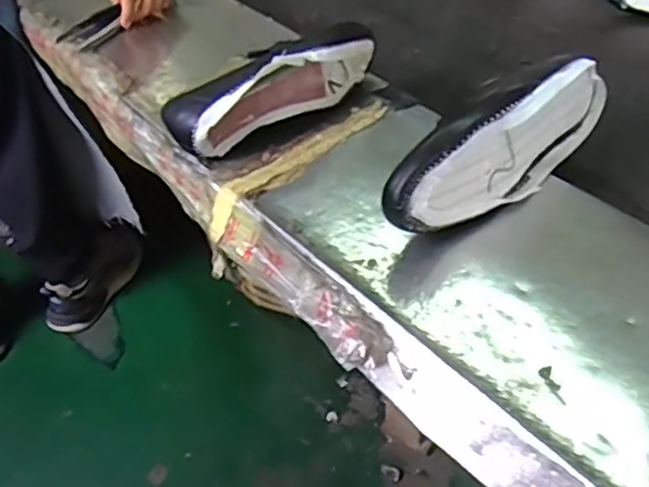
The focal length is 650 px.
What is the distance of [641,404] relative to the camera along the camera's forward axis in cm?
41.5

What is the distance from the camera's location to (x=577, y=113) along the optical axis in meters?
0.60

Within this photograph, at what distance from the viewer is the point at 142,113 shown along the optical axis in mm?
710

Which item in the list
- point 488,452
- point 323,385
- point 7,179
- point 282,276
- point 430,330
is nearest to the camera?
point 488,452

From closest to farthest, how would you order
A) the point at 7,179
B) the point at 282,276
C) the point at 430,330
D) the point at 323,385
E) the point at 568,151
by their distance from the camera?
the point at 430,330, the point at 282,276, the point at 568,151, the point at 7,179, the point at 323,385

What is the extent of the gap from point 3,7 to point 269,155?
50.4 centimetres

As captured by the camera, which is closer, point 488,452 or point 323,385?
point 488,452

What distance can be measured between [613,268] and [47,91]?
0.87 m

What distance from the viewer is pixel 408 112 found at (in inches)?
26.30

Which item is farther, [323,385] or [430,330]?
[323,385]

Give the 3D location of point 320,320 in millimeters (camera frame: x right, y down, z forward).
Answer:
(-3, 61, 517)

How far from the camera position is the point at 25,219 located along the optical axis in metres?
1.15

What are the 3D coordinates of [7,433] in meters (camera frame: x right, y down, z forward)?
(-0.582, 0.349, 1.190)

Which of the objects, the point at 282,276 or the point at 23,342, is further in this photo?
the point at 23,342

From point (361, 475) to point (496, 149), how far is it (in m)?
0.78

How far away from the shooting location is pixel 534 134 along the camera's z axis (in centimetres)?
54.3

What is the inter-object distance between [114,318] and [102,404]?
0.693 feet

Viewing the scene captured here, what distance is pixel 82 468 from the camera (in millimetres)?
1146

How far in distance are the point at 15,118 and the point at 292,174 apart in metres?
0.61

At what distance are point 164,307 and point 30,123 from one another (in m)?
0.50

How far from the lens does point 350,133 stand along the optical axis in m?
0.65

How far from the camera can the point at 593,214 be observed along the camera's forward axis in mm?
554

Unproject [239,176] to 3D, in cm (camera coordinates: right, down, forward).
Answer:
(-8.0, -6.3, 60.8)
